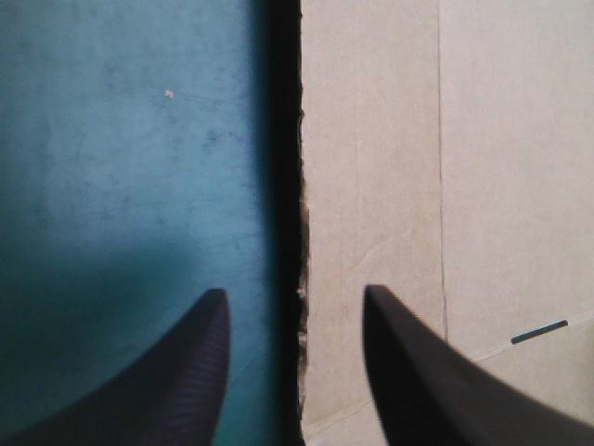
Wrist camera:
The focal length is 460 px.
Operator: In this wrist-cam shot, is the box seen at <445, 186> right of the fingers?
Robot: yes
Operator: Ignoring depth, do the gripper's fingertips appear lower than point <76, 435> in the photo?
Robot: no
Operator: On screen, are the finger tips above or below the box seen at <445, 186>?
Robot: below
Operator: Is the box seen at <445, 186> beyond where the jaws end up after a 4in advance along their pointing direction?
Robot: yes
